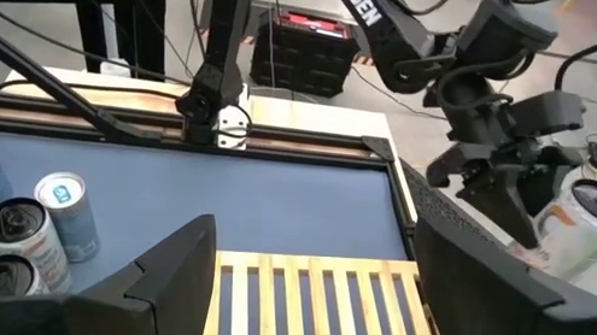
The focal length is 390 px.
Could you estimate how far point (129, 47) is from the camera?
102.5 cm

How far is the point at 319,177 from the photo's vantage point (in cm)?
72.1

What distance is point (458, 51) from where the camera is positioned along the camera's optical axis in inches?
16.62

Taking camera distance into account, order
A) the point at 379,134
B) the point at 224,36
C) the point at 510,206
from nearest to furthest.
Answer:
the point at 510,206, the point at 224,36, the point at 379,134

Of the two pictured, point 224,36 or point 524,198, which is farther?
point 224,36

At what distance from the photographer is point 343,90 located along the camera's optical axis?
2243 mm

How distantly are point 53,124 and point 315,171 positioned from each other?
0.458 metres

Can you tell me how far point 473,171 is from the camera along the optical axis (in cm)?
38.5

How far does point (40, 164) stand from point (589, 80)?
3.893m

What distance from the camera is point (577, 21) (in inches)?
158.47

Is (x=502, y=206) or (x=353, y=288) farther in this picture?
(x=353, y=288)

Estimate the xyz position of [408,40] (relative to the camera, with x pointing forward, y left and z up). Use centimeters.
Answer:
(42.6, -12.0, 13.9)

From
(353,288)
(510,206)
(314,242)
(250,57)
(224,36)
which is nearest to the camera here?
(510,206)

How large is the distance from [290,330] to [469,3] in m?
4.027

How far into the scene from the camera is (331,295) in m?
0.410

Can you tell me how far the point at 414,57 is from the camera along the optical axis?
43.1cm

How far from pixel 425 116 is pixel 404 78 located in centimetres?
210.8

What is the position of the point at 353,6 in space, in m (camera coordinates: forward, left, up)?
(0.431, -0.061, 0.178)

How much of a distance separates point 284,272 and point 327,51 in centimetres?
178.4

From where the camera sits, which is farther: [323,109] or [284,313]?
[323,109]

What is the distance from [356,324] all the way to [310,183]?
33.8cm

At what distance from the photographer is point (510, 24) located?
0.376 m

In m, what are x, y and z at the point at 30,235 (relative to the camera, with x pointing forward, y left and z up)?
(0.377, 0.268, -0.068)
